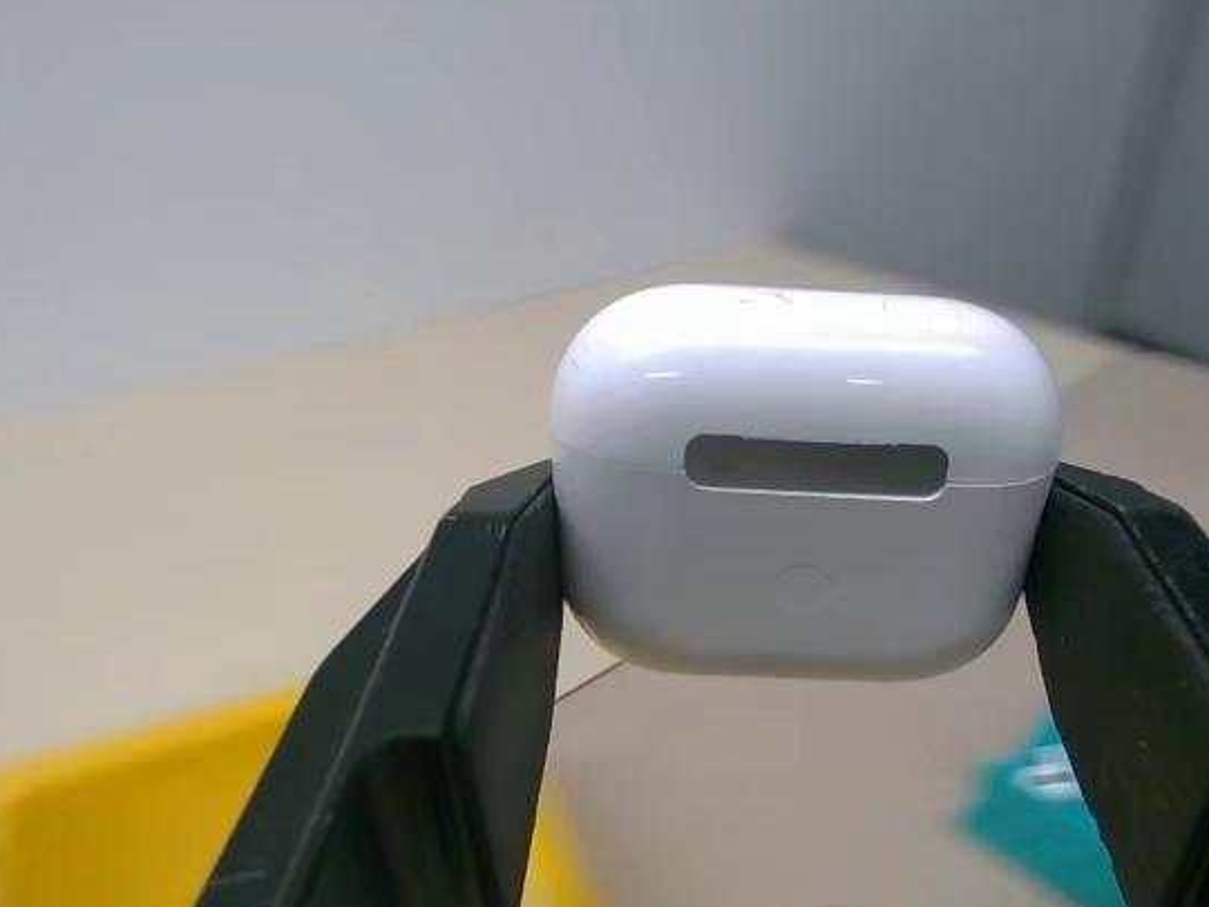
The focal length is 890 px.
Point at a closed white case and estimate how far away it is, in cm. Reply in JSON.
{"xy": [803, 476], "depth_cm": 8.3}
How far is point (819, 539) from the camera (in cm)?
8.4
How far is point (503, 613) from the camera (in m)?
0.070
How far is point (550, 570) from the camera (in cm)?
8.9
